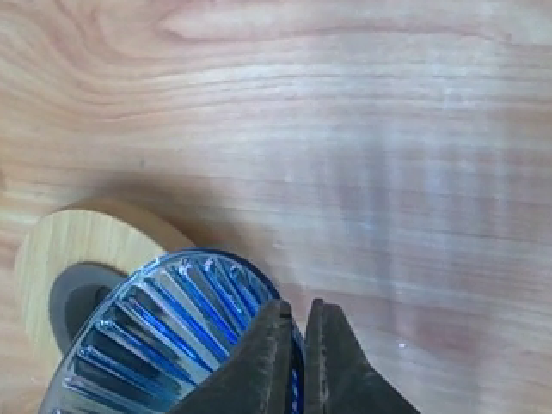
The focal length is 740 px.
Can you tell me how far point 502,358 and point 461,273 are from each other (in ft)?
0.092

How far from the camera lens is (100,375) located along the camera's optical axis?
0.619 feet

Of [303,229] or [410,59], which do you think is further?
[303,229]

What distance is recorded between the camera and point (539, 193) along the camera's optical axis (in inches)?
7.41

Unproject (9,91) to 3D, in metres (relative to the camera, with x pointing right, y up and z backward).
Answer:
(-0.099, 0.043, -0.279)

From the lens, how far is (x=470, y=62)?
186 mm

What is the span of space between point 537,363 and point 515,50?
88 millimetres

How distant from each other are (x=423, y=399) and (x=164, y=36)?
0.460 feet

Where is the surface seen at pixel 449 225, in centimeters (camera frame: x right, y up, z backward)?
(4.9, -0.5, -20.5)

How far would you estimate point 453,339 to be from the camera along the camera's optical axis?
0.713 ft

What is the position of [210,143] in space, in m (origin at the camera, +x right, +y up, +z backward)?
(-0.021, 0.020, -0.238)

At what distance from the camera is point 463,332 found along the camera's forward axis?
0.703ft

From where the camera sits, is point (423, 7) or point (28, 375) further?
point (28, 375)

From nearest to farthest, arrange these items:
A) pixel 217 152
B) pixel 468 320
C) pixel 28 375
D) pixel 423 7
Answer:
1. pixel 423 7
2. pixel 468 320
3. pixel 217 152
4. pixel 28 375

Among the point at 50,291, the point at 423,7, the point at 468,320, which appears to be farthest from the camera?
the point at 50,291

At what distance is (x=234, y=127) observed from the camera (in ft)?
0.758

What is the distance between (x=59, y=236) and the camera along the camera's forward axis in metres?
0.257

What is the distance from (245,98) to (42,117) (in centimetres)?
9.1

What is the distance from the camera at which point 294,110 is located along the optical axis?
8.56 inches

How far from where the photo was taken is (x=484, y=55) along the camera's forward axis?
0.183 meters

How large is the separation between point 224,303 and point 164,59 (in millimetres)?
92

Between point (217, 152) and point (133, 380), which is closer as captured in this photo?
point (133, 380)

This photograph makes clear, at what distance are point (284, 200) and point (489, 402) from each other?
8.8cm
